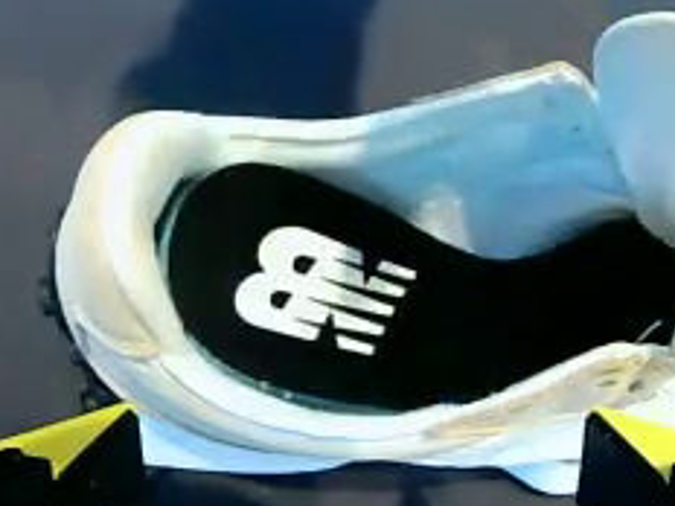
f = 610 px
Please compute the straight-line distance between the white logo at (306, 286) and the white shoe at (417, 280). Measure in centimeters. -> 3.6
Compared to 6 centimetres, is the white logo wider? Reply YES or NO. -> NO
Give me the depth of the white logo. Measure in centimeters. -> 15.3
